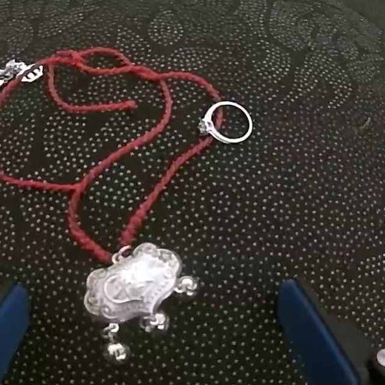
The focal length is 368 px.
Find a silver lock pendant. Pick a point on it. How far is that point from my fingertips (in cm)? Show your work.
Where the fingertips would meet: at (160, 290), depth ≈ 12.9 cm
Silver lock pendant: at (134, 288), depth ≈ 10.8 cm
Ahead = object depth - fingertip depth = 10.8 - 12.9 = -2.1 cm
Right of the fingertips ≈ -0.8 cm
Down from the fingertips ≈ -0.6 cm
Total distance = √(ahead² + right² + down²) = √((-2.1)² + (-0.8)² + (-0.6)²) = 2.3 cm
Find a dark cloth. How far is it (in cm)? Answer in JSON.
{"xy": [335, 133], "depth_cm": 14.7}
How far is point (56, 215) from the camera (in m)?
0.131
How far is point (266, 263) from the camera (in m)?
0.123
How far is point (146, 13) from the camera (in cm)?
17.9
